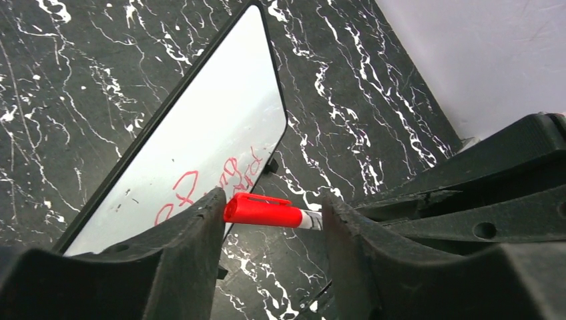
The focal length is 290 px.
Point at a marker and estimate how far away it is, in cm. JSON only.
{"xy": [248, 210], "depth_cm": 13.4}
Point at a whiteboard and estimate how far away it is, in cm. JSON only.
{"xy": [207, 150], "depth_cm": 26.3}
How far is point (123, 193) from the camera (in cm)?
19.2
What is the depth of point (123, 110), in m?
0.371
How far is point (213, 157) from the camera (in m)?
0.277
